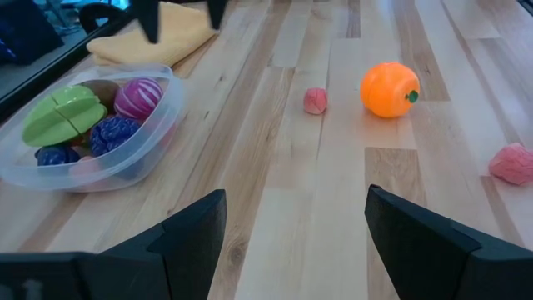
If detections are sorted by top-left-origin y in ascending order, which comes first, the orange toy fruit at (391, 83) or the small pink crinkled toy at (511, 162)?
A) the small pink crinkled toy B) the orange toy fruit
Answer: B)
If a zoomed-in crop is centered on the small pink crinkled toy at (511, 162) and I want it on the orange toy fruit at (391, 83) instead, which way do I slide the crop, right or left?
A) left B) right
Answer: A)
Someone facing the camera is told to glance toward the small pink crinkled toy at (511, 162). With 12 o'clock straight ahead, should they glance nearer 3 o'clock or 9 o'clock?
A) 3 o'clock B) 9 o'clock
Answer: B)
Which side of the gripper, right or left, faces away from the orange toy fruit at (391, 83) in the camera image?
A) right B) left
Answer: B)
